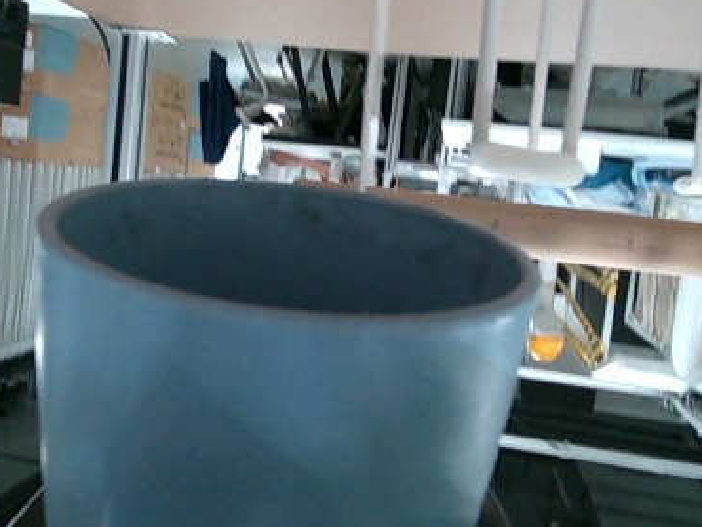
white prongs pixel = <527, 158>
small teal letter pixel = Not found
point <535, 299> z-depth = 117 mm
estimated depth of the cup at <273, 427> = 98 mm
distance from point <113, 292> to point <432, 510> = 59 mm
